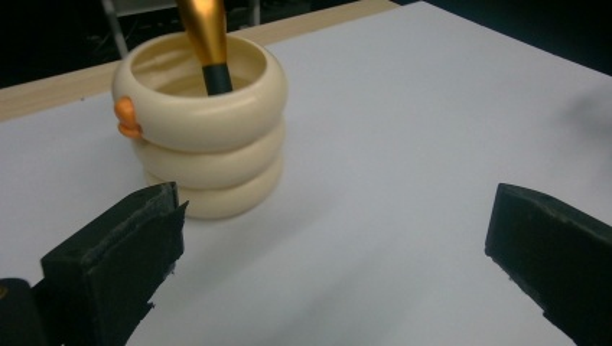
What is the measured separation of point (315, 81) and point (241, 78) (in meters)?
0.162

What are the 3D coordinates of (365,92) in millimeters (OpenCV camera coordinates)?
(73, -94, 369)

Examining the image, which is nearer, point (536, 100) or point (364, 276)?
point (364, 276)

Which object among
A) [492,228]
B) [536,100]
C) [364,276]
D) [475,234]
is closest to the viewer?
[492,228]

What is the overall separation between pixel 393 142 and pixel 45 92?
1.260 feet

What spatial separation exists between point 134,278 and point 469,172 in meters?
0.297

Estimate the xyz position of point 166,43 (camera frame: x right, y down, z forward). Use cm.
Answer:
(-9.3, -8.7, 20.9)

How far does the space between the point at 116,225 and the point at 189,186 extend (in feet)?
0.454

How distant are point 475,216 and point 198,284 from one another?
0.218 m

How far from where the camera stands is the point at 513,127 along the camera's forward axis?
349mm

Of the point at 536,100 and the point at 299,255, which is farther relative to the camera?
the point at 536,100

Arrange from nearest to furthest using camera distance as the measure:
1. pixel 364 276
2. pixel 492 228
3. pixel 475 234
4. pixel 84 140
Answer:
1. pixel 492 228
2. pixel 364 276
3. pixel 475 234
4. pixel 84 140

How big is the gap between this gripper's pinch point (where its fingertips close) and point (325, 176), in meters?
0.159

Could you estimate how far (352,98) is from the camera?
1.172 feet

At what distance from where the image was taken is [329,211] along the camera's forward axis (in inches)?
9.67

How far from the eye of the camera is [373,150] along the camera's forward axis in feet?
0.983

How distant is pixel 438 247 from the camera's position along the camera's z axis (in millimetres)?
232

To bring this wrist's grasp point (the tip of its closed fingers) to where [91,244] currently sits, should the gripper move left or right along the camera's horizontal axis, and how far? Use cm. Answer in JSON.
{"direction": "left", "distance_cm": 5.0}

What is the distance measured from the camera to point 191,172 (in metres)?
0.185

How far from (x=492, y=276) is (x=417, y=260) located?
5.4cm

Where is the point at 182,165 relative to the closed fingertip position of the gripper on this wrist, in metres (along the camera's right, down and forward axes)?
(-0.082, -0.011, 0.070)

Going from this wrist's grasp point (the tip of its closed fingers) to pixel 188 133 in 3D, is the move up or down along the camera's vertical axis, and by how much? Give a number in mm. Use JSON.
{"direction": "up", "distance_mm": 27}

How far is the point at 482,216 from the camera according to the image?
0.256m

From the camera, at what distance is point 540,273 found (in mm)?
73

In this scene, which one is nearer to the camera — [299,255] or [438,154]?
[299,255]

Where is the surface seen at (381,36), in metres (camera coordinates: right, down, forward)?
(0.119, -0.210, 0.481)

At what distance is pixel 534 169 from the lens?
303 millimetres
